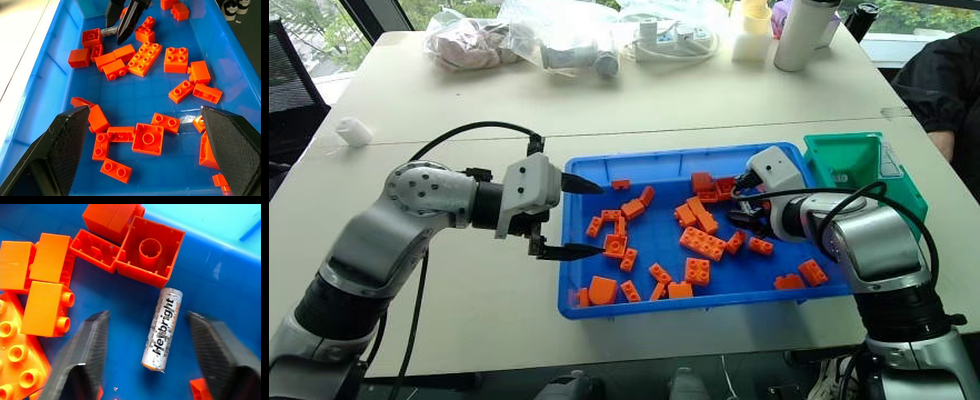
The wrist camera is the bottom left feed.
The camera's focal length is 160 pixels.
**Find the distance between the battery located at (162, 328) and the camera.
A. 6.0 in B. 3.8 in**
B.

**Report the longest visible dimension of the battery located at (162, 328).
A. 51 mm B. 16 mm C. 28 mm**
A.

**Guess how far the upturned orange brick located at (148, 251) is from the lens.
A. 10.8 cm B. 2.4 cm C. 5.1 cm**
A.

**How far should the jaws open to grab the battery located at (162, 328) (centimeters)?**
1.4 cm

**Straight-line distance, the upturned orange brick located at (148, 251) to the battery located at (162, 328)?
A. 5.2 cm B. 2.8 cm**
A.

